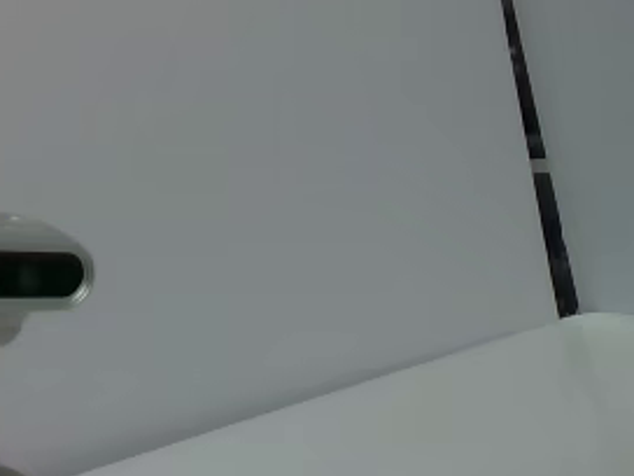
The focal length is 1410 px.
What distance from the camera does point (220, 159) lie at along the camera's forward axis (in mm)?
928

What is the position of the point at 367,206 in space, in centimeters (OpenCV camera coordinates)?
(3.4, -2.2, 96.4)

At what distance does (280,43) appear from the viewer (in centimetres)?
93.6

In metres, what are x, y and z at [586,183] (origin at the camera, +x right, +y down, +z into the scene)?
(0.188, -0.038, 0.979)

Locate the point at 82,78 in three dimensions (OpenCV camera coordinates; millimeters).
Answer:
(-146, -100, 897)

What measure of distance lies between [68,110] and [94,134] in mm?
21

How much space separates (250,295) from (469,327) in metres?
0.16

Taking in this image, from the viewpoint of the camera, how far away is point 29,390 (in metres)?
0.90

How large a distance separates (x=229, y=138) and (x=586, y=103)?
24.2 cm

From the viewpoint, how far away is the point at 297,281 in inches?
37.44

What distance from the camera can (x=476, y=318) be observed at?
996 mm

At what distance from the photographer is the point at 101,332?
35.90 inches

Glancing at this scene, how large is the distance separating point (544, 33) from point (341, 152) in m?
0.16

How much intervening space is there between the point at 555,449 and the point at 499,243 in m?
0.29

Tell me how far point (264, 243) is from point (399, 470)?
9.56 inches

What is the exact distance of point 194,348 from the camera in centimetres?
93.1

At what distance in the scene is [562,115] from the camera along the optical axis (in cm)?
97.9

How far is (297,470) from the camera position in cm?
78.6
